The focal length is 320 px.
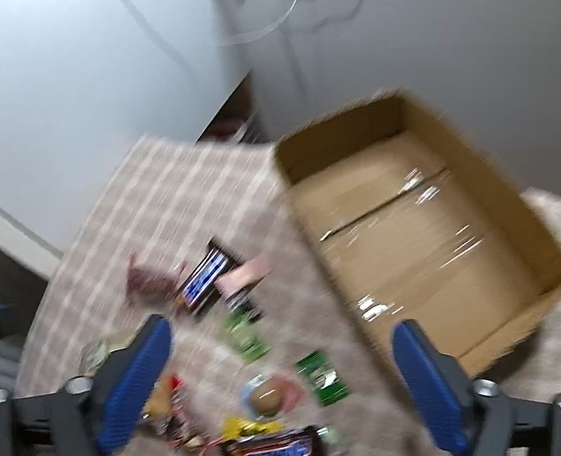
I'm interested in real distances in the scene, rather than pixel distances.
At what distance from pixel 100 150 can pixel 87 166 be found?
0.113 feet

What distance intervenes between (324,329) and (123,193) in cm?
33.6

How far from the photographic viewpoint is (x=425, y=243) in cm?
26.7

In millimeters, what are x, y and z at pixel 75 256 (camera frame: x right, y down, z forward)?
(-286, 38, 380)

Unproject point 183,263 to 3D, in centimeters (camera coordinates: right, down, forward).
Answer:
(-10.3, 3.8, 32.7)

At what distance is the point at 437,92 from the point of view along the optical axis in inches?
23.37

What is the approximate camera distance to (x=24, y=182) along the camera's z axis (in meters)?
0.329

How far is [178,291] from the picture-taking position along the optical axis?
28.0cm

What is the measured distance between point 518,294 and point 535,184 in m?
0.651

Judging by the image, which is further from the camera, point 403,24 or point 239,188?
point 403,24

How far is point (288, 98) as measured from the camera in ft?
2.614

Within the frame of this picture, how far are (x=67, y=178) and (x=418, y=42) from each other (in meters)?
0.673

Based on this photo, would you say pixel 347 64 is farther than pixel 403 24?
Yes

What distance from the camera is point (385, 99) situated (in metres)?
0.308

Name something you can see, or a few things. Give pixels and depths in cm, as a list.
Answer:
- cardboard box (423, 239): 26.9 cm
- round brown sweet (267, 395): 22.2 cm
- green sachet (323, 377): 23.1 cm

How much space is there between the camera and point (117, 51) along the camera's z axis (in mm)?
411

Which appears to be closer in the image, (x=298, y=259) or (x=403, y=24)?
(x=298, y=259)

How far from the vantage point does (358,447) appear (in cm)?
19.2
